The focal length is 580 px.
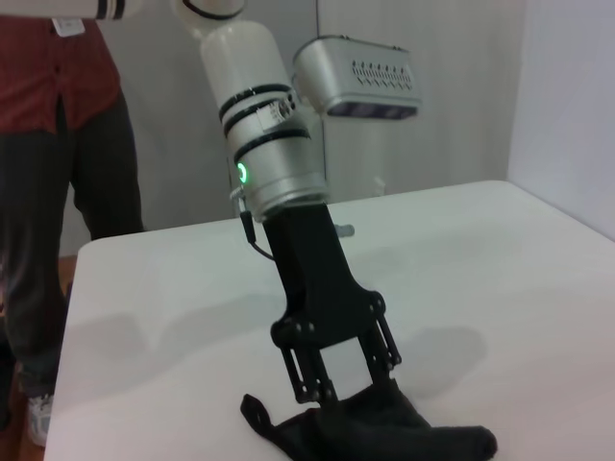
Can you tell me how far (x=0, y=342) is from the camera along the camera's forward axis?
1.527 meters

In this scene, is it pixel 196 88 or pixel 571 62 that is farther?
pixel 196 88

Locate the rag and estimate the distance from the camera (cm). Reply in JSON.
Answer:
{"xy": [384, 427], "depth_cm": 38.5}

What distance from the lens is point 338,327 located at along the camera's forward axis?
1.224 feet

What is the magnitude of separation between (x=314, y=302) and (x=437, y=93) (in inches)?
41.43

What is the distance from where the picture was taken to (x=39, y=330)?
1320mm

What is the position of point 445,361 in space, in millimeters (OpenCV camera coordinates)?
(109, 107, 484)

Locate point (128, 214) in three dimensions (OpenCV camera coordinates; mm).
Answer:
(-428, -41, 1350)

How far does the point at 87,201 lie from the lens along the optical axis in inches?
50.92

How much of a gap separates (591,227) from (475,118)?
0.566 m

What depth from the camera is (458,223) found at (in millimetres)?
715

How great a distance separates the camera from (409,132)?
148.2cm

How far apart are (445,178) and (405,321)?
87.7cm

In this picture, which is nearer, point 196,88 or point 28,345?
point 28,345

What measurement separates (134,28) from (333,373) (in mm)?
1540

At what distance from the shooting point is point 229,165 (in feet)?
6.531

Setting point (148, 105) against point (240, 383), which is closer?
point (240, 383)

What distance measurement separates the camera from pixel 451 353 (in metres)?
0.492
